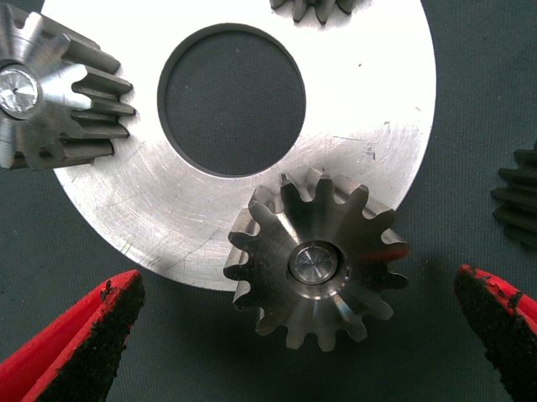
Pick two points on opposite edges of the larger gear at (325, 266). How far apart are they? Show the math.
Physical size ≈ 4.6 cm
Opposite edges: (236, 223), (379, 293)
Size in the image = sqrt((379 - 236)^2 + (293 - 223)^2) = 159 px
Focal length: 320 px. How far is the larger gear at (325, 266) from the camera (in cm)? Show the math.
Depth = focal length * physical size / size in the image = 320 * 4.6 / 159 = 9.3 cm
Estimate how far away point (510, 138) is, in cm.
12.0
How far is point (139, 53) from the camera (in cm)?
10.9
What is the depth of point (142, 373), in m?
0.143
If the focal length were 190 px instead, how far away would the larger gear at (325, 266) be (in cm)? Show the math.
Depth = focal length * physical size / size in the image = 190 * 4.6 / 159 = 5.5 cm
